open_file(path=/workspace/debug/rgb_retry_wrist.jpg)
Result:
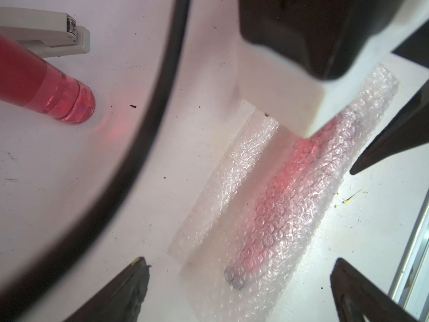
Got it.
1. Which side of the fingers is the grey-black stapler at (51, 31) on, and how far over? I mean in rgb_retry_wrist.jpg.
left: 22.4 cm
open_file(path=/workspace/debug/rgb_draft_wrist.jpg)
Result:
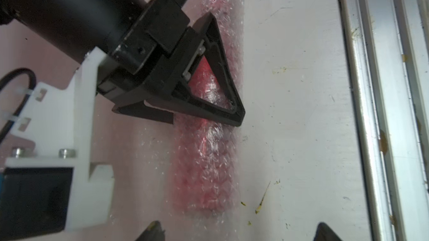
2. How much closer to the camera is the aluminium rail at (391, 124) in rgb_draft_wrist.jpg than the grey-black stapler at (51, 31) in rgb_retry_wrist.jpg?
4.1 cm
